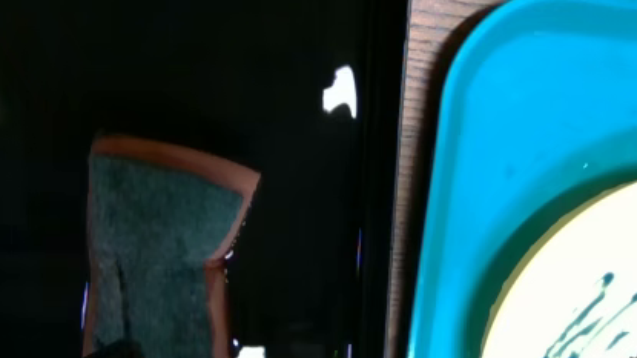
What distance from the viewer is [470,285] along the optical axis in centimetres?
21.7

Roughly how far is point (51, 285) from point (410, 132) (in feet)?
0.51

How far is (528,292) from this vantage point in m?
0.21

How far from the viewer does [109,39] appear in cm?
19.0

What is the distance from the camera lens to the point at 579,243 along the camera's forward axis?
210 millimetres

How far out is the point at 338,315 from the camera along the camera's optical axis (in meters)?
0.22

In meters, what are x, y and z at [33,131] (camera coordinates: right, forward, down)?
(-0.103, 0.197, -0.017)

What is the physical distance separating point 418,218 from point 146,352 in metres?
0.12

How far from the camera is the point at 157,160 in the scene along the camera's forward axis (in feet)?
0.60

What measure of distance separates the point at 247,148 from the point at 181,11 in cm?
5.4

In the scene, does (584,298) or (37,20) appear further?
(584,298)

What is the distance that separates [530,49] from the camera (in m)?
0.19

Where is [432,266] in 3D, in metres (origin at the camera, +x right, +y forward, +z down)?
(0.048, 0.207, 0.037)

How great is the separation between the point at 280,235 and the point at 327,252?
0.02 meters

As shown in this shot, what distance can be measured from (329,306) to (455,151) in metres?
0.09

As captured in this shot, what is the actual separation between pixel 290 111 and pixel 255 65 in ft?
0.07

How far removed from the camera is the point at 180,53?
192mm

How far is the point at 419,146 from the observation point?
20.5 cm

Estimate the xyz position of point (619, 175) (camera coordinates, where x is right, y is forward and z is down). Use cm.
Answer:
(13.5, 20.8, -0.2)
